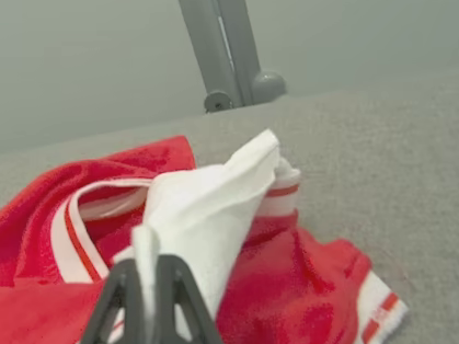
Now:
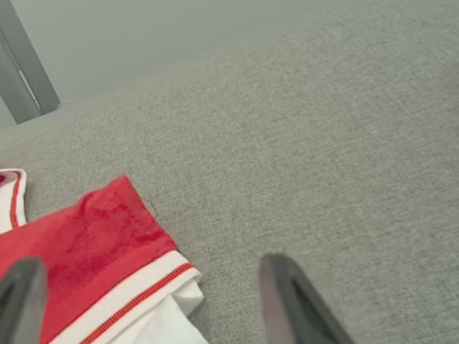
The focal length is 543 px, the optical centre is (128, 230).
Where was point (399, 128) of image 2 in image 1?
out of view
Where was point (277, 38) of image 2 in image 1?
out of view
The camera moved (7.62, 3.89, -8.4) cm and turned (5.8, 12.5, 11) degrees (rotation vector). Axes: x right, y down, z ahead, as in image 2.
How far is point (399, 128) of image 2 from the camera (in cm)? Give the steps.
In image 1: out of view, so can't triangulate
Estimated depth ≈ 24.4 cm
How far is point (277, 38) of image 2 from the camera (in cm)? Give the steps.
In image 1: out of view, so can't triangulate
Estimated depth ≈ 38.0 cm
